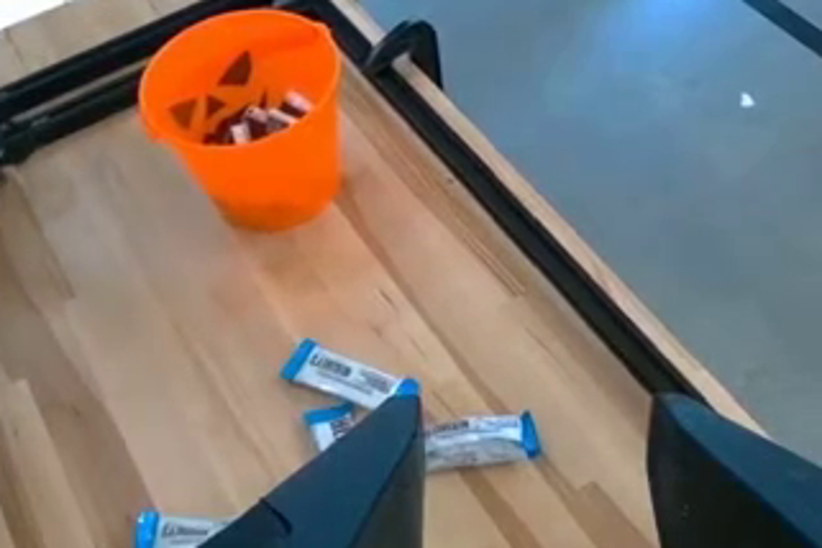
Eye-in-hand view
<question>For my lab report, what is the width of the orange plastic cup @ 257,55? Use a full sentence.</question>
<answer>The orange plastic cup @ 257,55 measures 141 millimeters across.</answer>
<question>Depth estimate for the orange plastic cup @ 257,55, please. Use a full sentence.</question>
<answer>The orange plastic cup @ 257,55 lies at roughly 674 millimeters from the camera.</answer>
